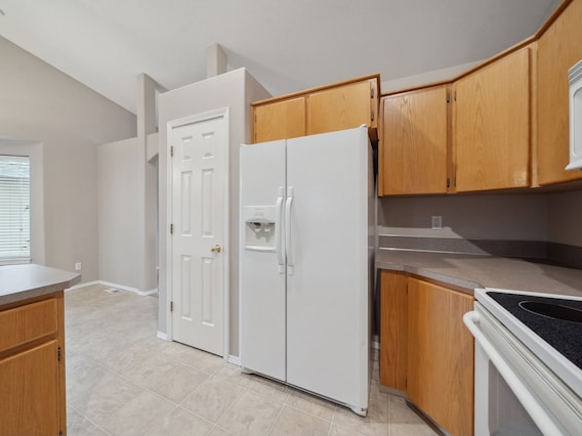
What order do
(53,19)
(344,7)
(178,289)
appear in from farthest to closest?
1. (53,19)
2. (178,289)
3. (344,7)

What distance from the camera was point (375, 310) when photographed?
2.32 meters

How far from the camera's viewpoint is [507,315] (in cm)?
84

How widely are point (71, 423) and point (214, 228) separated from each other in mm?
1523

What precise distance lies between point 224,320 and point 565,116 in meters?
2.47

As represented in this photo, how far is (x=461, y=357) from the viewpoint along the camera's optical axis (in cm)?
126

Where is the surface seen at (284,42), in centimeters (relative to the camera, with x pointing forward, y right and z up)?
(228, -7, 170)

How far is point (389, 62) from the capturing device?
2.23 meters

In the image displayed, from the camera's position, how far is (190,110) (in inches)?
87.6

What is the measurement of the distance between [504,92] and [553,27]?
32 centimetres

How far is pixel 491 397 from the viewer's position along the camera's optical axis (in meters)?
0.95

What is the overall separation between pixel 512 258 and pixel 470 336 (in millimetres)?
1043

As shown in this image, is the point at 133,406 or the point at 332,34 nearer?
the point at 133,406

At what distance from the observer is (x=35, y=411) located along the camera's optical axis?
1016mm

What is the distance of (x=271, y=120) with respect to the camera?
1980mm

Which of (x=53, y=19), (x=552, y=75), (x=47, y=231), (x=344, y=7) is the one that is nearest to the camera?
(x=552, y=75)

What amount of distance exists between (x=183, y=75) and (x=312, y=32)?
2.06 m

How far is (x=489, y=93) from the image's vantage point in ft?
5.17

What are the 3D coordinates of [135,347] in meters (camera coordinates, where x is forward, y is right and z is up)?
(2.21, -1.51, -1.26)

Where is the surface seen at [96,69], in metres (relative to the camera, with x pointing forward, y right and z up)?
(3.52, -3.03, 2.31)

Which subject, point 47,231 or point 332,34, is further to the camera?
point 47,231

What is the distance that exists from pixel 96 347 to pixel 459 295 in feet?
9.90

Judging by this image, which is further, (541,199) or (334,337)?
(541,199)
